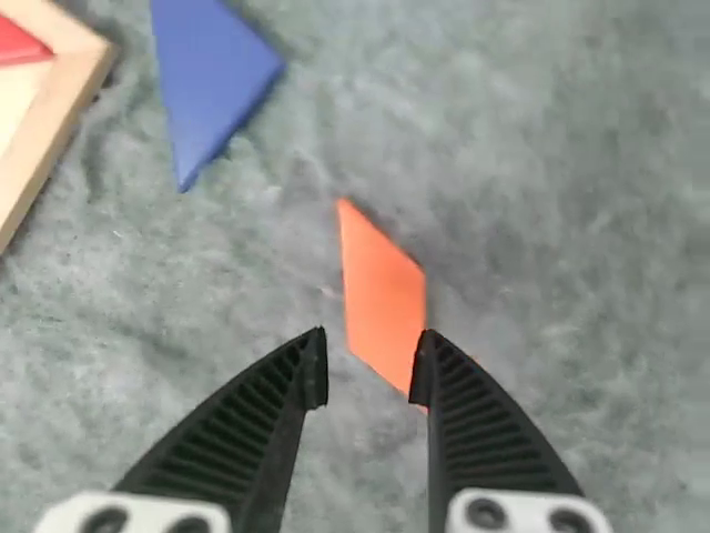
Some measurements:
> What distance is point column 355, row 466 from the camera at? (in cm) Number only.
18.0
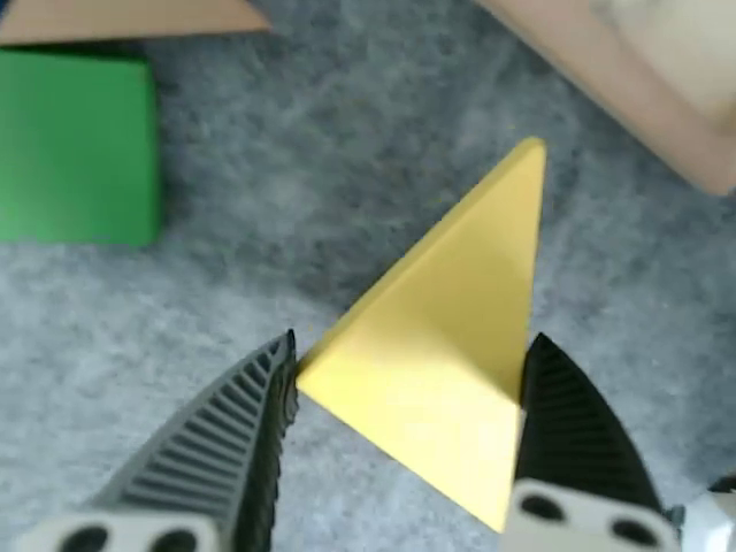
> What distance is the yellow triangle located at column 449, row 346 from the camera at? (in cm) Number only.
11.2
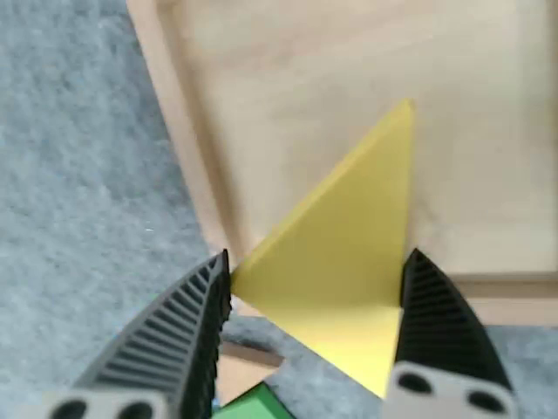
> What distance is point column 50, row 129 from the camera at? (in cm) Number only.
17.5
